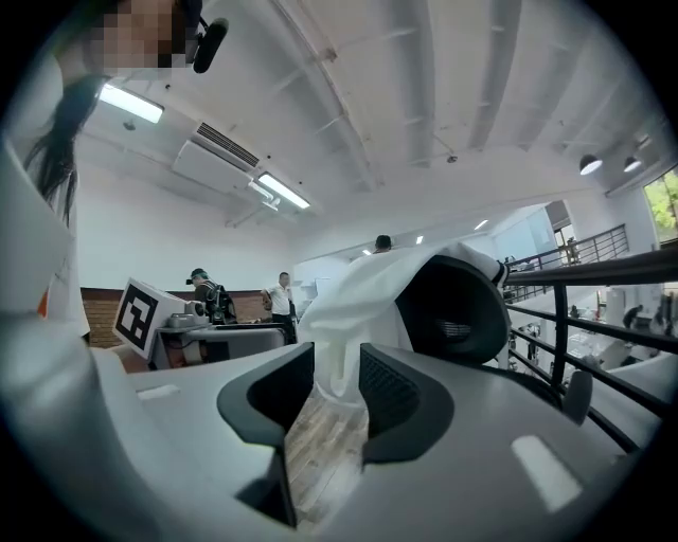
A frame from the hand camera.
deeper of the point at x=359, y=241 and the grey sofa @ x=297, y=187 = Not in this picture.
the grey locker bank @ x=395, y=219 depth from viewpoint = Can't see any grey locker bank.
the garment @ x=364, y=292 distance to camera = 20.2cm.
